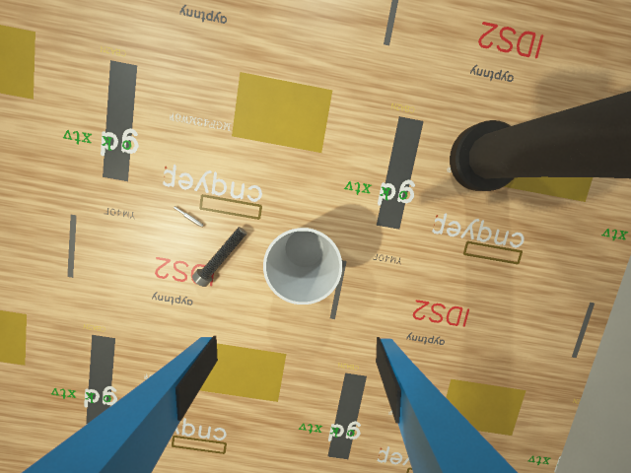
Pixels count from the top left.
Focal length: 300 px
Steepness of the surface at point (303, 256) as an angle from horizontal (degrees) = 0
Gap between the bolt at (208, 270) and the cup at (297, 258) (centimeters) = 5
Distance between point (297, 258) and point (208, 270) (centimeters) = 12
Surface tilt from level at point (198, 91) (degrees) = 0
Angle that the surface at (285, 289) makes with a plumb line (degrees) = 7
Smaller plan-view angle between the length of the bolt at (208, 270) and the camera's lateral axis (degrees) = 49
